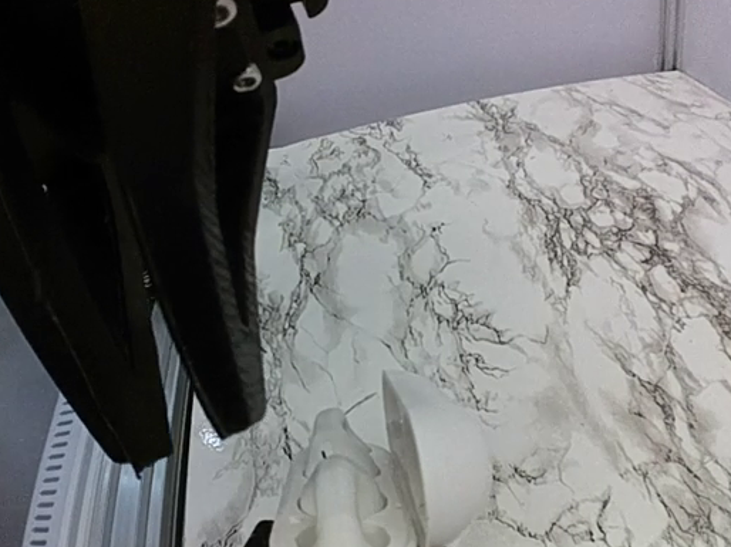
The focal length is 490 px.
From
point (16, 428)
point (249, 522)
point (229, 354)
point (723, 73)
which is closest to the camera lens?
point (229, 354)

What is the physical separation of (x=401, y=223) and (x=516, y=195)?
11.4 centimetres

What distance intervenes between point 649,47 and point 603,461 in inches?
28.04

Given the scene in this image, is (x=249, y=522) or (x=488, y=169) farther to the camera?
(x=488, y=169)

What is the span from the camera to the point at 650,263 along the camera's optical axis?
0.352m

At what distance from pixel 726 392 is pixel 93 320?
1.135ft

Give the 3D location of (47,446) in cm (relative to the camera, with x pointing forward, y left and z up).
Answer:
(32.8, 26.2, -14.2)

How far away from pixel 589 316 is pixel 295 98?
0.475 m

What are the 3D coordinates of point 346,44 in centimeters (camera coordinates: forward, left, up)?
(59.6, 2.2, 30.0)

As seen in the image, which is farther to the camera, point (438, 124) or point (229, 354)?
point (438, 124)

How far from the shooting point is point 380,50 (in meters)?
0.609

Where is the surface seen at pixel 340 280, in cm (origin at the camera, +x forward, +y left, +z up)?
(40.7, 2.1, -0.6)

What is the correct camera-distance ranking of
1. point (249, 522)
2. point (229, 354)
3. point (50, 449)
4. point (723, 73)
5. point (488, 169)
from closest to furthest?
point (229, 354) → point (249, 522) → point (50, 449) → point (488, 169) → point (723, 73)

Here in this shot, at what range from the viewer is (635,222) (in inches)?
15.41

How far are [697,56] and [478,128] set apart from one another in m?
0.419

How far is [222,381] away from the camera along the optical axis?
63 mm

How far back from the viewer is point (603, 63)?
0.667 m

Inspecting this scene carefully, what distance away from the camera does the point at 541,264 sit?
0.376 metres

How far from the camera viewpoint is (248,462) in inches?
11.52

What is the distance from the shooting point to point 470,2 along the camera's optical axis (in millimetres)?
585

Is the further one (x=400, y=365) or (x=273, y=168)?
(x=273, y=168)

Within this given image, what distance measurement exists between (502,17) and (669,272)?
0.442 m

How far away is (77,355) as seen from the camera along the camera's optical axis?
0.056 meters
